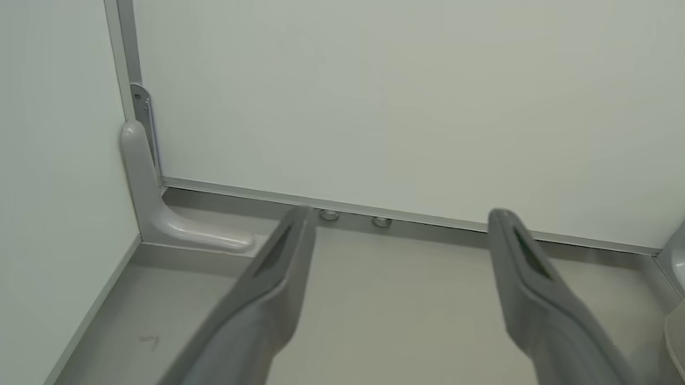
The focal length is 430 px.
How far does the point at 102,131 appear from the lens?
1.589ft

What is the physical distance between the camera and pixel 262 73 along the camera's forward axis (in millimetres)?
610

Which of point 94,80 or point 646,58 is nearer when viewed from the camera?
point 94,80

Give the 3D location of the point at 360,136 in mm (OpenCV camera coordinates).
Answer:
(30, -87, 661)

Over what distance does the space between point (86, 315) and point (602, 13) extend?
2.430 ft

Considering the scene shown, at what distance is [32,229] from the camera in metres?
0.40

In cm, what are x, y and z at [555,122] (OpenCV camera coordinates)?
(33.0, -11.0, 62.4)

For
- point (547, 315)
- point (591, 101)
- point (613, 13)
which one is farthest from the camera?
point (591, 101)

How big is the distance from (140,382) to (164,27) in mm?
454

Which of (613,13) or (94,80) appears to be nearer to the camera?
(94,80)

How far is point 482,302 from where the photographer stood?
707 millimetres

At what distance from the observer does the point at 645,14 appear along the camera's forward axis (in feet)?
1.71

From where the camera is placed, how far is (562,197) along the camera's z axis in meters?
0.71

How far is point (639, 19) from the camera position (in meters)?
0.53

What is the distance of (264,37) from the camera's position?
578 millimetres

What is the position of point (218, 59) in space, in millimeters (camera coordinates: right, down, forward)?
(-167, -182, 600)

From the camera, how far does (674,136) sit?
24.48 inches

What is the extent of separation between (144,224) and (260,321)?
58.3cm

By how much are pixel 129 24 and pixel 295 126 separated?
0.813 feet

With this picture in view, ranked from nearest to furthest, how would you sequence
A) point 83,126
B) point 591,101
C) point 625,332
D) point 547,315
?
point 547,315 → point 83,126 → point 591,101 → point 625,332

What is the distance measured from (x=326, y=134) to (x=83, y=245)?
345 mm

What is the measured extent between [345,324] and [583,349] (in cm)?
60.7

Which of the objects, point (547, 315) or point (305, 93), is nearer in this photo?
point (547, 315)
